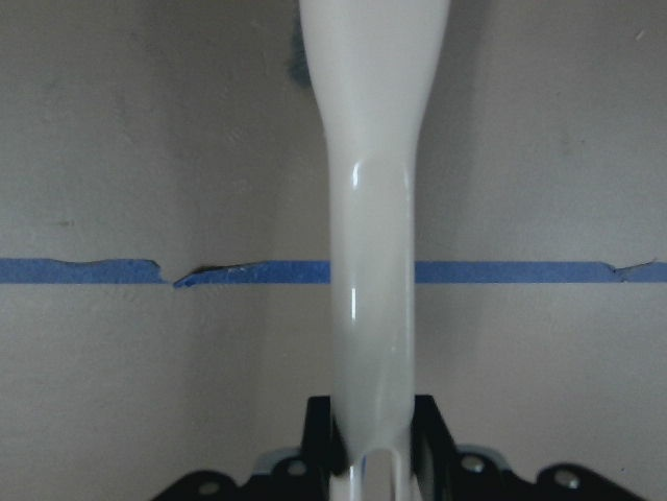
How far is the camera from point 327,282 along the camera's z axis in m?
0.196

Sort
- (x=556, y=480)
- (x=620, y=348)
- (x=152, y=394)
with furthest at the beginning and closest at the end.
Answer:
(x=620, y=348)
(x=152, y=394)
(x=556, y=480)

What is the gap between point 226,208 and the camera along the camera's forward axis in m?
0.180

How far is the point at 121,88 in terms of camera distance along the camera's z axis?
0.160 metres

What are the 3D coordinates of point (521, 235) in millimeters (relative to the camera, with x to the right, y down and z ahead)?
(75, -5, 200)

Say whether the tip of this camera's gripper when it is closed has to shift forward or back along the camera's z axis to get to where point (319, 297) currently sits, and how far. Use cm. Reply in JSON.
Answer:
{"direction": "forward", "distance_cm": 3.8}

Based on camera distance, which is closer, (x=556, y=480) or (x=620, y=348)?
(x=556, y=480)

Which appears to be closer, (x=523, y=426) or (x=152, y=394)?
(x=152, y=394)

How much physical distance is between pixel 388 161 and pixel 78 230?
12.1cm

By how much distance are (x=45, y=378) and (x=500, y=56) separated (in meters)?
0.215

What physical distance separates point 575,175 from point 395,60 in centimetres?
11.4

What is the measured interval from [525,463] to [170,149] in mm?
226

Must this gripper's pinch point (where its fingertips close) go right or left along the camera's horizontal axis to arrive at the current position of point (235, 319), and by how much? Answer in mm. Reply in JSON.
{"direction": "left", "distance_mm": 53}

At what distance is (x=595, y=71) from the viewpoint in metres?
0.180

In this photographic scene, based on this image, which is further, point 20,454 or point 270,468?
point 20,454

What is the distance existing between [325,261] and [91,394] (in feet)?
0.366

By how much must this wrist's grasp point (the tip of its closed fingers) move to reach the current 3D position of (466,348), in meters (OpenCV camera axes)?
(0.046, -0.015, 0.056)

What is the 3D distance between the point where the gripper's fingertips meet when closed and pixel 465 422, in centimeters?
9.0

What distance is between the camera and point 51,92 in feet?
0.517

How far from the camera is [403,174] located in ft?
0.403

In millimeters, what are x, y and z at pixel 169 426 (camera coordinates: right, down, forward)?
(-74, 78, 210)

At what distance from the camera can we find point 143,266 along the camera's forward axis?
0.183 meters

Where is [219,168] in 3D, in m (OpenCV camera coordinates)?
(-0.043, -0.028, 0.174)

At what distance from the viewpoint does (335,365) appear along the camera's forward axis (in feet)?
0.436

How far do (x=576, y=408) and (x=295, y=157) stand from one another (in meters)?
0.186

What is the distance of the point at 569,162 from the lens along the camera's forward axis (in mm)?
192

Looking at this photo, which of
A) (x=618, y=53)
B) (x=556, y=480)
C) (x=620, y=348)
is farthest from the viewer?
(x=620, y=348)
